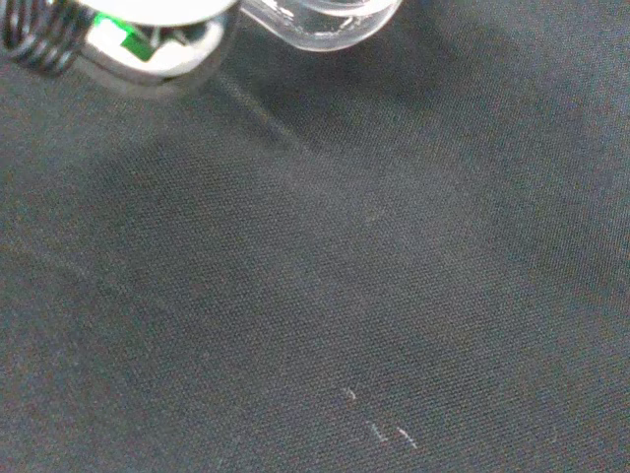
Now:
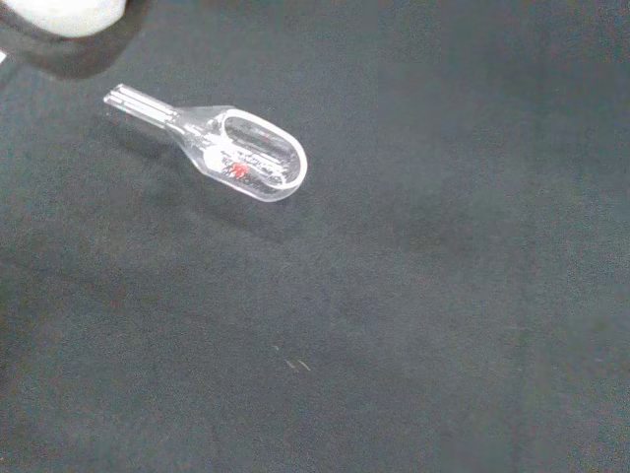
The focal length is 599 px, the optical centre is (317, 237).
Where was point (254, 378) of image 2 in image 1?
[292, 452]
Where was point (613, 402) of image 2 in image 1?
out of view
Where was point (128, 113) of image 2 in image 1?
out of view
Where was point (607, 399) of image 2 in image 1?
out of view
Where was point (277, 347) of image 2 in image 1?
[341, 386]
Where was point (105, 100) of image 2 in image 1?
out of view
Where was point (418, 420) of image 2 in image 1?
out of view
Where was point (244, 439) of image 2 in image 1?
out of view
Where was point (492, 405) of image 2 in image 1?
out of view
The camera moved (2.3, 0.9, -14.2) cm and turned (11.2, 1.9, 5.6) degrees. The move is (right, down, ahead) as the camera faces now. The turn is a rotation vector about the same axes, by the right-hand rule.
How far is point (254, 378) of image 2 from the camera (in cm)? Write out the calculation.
Same point in image 1: (292, 452)
Lens distortion: small
With the camera's turn undone = (292, 452) rotated by (-11.2, -1.9, -5.6) degrees = (298, 599)
Shift in y = 599 - 378 = 221 px
Pixels from centre = 599 - 237 = 362 px
Depth = (focal length · move down - pixels from centre · move ahead) / shift = (599 · 0.9 - 362 · (-14.2)) / 221 = (539.1 - (-5140.4)) / 221 = 5679.5 / 221 = 25.7 cm
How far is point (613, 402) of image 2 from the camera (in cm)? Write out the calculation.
Same point in image 1: out of view, so can't triangulate
Depth ≈ 28.4 cm
